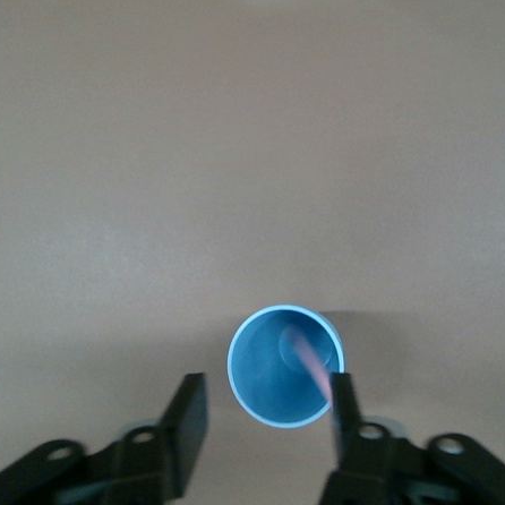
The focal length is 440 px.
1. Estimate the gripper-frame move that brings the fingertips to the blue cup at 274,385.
0.4cm to the left, 7.8cm down, 17.0cm forward
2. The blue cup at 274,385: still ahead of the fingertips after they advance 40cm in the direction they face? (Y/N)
N
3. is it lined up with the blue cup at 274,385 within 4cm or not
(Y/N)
N
